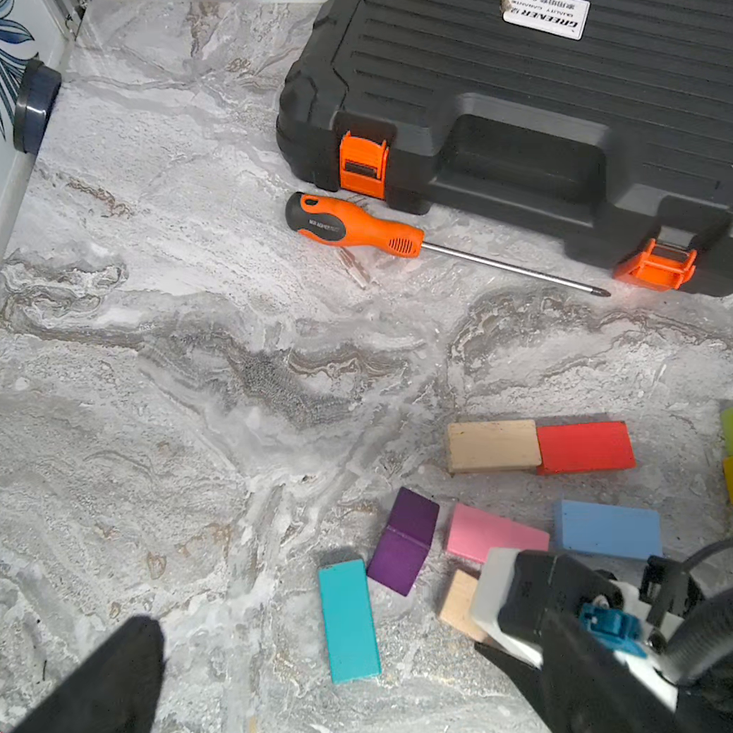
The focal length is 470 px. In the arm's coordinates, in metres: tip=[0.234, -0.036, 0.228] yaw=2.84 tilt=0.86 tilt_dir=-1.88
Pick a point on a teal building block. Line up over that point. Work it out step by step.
Teal building block: at (346, 609)
Going straight down, the gripper lands at: (353, 603)
Offset right in the image ≈ -0.005 m
Offset up in the image ≈ -0.004 m
Image right, in the arm's axes = (cos(yaw), sin(yaw)) = (cos(2.84), sin(2.84)) = (-0.955, 0.297)
Image up, in the arm's axes = (-sin(yaw), cos(yaw)) = (-0.297, -0.955)
Move = offset right × image right + offset up × image up = -0.005 × (-0.955, 0.297) + (-0.004) × (-0.297, -0.955) = (0.006, 0.002) m
New position = tip + move = (0.234, -0.036) + (0.006, 0.002) = (0.240, -0.034) m
Distance to move = √(0.006² + 0.002²) = 0.006 m
Lined up before the move (within 0.02 m)? 0.006 < 0.02, so yes
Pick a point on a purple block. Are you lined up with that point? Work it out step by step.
Purple block: at (408, 536)
Going straight down, the gripper lands at: (353, 603)
Offset right in the image ≈ 0.033 m
Offset up in the image ≈ 0.035 m
Image right, in the arm's axes = (cos(yaw), sin(yaw)) = (cos(2.84), sin(2.84)) = (-0.955, 0.297)
Image up, in the arm's axes = (-sin(yaw), cos(yaw)) = (-0.297, -0.955)
Move = offset right × image right + offset up × image up = 0.033 × (-0.955, 0.297) + 0.035 × (-0.297, -0.955) = (-0.042, -0.024) m
New position = tip + move = (0.234, -0.036) + (-0.042, -0.024) = (0.192, -0.060) m
Distance to move = √((-0.042)² + (-0.024)²) = 0.048 m
Lined up (within 0.02 m)? 0.048 ≥ 0.02, so no
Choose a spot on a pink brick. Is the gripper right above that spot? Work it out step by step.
Pink brick: at (483, 530)
Going straight down, the gripper lands at: (353, 603)
Offset right in the image ≈ 0.082 m
Offset up in the image ≈ 0.039 m
Image right, in the arm's axes = (cos(yaw), sin(yaw)) = (cos(2.84), sin(2.84)) = (-0.955, 0.297)
Image up, in the arm's axes = (-sin(yaw), cos(yaw)) = (-0.297, -0.955)
Move = offset right × image right + offset up × image up = 0.082 × (-0.955, 0.297) + 0.039 × (-0.297, -0.955) = (-0.090, -0.013) m
New position = tip + move = (0.234, -0.036) + (-0.090, -0.013) = (0.144, -0.049) m
Distance to move = √((-0.090)² + (-0.013)²) = 0.091 m
Lined up (within 0.02 m)? 0.091 ≥ 0.02, so no
